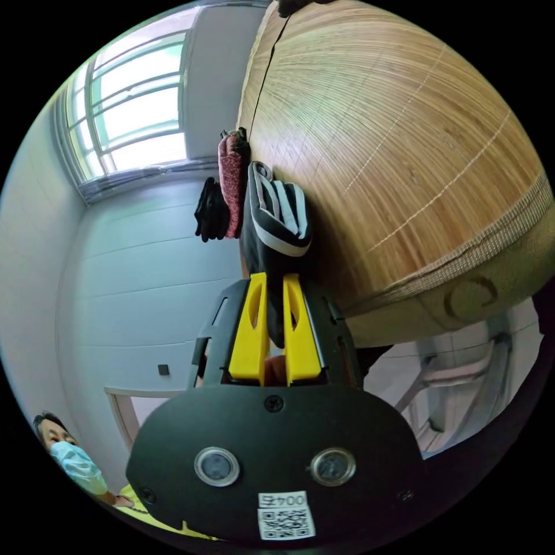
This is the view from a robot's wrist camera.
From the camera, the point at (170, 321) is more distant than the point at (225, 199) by 0.59 metres.
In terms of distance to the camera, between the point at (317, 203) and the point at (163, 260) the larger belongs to the point at (163, 260).
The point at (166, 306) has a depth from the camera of 1.52 metres.
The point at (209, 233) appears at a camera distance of 1.05 metres.
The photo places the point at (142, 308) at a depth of 1.43 metres.
